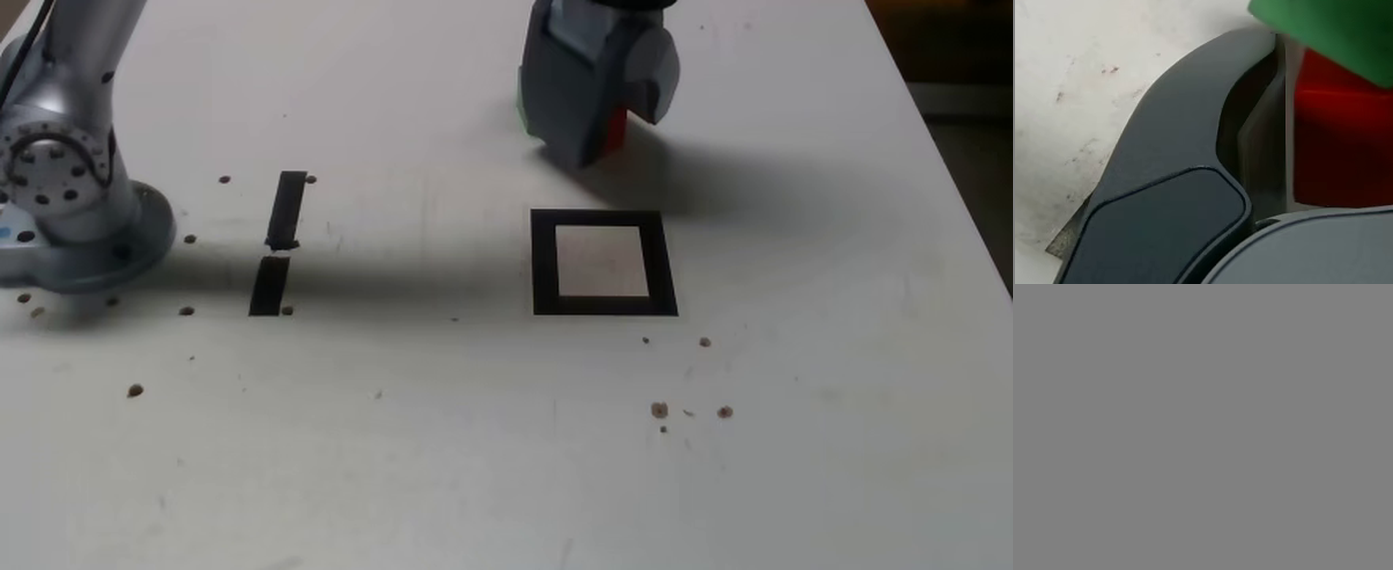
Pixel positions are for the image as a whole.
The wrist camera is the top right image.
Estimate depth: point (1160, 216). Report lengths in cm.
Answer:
7.2cm.
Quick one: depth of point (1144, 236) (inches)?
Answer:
2.8in.
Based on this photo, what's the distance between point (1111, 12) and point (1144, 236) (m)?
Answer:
0.108m.
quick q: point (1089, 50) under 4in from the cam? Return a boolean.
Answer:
False
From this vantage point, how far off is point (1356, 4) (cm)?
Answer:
8.5cm.
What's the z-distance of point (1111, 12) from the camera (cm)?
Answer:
15.7cm.
